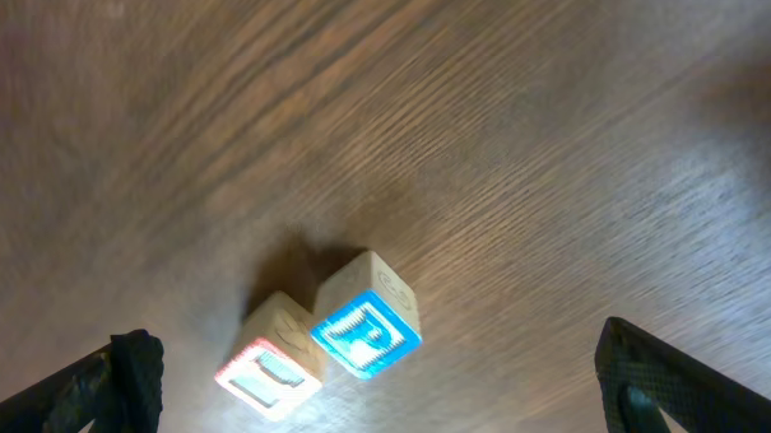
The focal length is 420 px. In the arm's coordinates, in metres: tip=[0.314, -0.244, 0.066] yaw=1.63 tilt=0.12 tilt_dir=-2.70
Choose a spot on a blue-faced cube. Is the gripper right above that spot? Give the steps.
Blue-faced cube: pixel (367, 333)
Going straight down, the gripper lands at: (373, 227)
Error right in the image ≈ -0.001 m
Error up in the image ≈ -0.029 m
Image right, in the arm's axes = (cos(yaw), sin(yaw)) = (cos(1.63), sin(1.63)) = (-0.059, 0.998)
Image up, in the arm's axes = (-sin(yaw), cos(yaw)) = (-0.998, -0.059)
Move = error right · image right + error up · image up = -0.001 · (-0.059, 0.998) + (-0.029) · (-0.998, -0.059) = (0.029, 0.001) m
Target = tip + move = (0.314, -0.244) + (0.029, 0.001) = (0.343, -0.243) m
Distance to move = √(0.029² + 0.001²) = 0.029 m
Lined up (within 0.02 m)? 0.029 ≥ 0.02, so no
